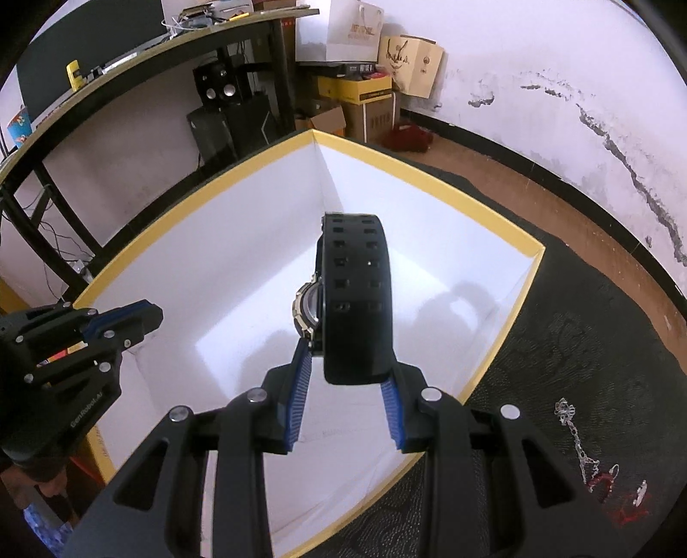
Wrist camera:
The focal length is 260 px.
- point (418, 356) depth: 21.1 centimeters.
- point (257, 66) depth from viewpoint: 64.0 centimeters.
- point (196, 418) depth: 6.6 centimeters.
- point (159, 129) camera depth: 78.4 centimeters.
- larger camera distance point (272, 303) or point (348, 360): Point (272, 303).
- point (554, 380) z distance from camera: 18.5 centimeters.
